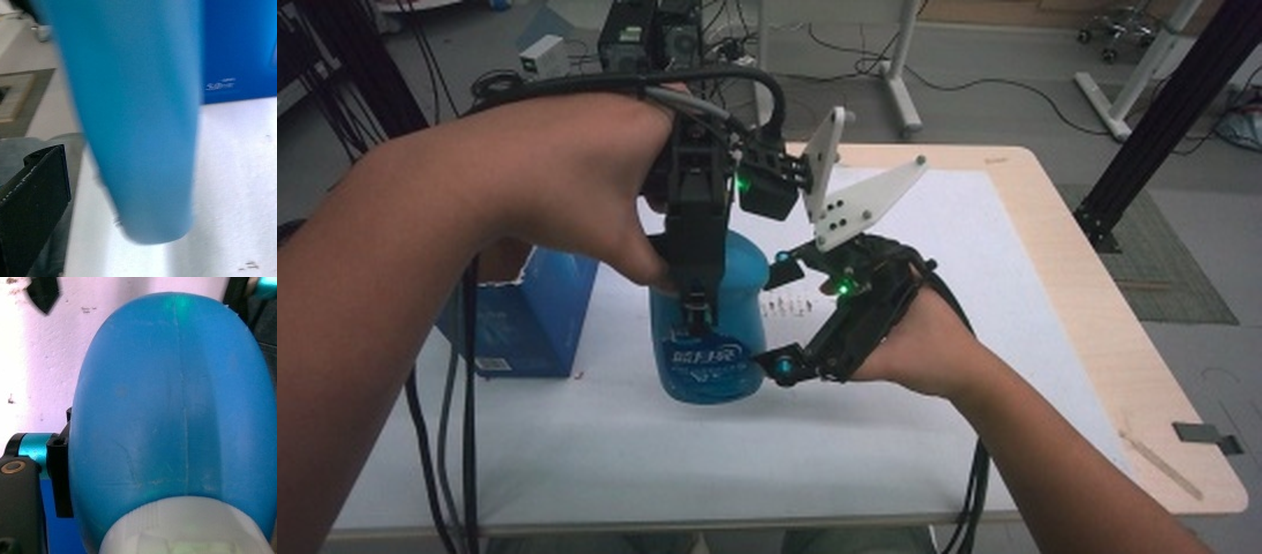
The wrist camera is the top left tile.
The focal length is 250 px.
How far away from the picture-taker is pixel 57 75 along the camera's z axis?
5.623 feet

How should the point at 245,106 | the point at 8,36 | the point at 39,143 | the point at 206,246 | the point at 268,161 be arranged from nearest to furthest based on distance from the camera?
the point at 206,246, the point at 268,161, the point at 245,106, the point at 39,143, the point at 8,36

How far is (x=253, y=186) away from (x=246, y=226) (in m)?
0.043

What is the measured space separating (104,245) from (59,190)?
0.528 feet

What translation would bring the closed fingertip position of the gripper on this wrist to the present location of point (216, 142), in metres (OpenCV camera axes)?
(0.075, -0.002, 0.176)

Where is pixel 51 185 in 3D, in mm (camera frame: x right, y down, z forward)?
(-30, 16, 90)

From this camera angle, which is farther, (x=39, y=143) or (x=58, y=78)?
(x=58, y=78)

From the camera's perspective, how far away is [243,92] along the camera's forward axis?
311 mm

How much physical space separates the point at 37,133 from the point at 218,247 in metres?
1.289

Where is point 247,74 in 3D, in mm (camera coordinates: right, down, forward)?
(131, -77, 291)

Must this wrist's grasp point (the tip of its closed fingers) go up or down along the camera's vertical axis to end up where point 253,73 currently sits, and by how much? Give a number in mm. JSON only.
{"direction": "up", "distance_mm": 84}

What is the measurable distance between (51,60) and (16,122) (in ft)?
2.157

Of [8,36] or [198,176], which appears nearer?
[198,176]

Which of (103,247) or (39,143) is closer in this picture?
(103,247)

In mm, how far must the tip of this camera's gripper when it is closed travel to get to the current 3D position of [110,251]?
159

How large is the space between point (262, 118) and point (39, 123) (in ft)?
4.279

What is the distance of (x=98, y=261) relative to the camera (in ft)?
0.743

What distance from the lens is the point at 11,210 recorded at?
0.223 ft

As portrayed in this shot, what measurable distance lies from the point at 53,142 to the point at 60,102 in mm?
1159

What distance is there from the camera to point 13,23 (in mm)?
2490

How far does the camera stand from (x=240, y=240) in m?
0.214

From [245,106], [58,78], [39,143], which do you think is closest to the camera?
[245,106]

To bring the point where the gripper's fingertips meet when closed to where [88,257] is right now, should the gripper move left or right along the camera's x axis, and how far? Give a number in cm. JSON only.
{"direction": "left", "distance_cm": 6.2}

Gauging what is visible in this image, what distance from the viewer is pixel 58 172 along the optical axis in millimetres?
95

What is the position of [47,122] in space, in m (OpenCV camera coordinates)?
(-0.488, -0.085, 1.393)

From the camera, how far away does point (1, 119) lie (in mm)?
1502

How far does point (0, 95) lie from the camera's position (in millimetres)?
1675
